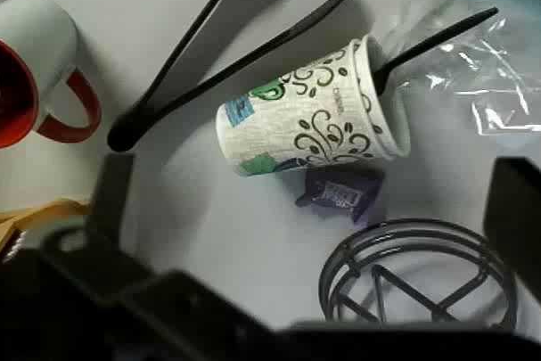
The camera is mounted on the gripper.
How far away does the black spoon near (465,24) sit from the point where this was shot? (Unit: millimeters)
466 millimeters from the camera.

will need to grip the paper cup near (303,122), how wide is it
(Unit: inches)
Best guess: 2.8 inches.

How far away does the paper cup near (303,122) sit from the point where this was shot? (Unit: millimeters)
452 millimeters or so.

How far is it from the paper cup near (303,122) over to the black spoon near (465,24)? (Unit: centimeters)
I'd say 13.8 centimeters.

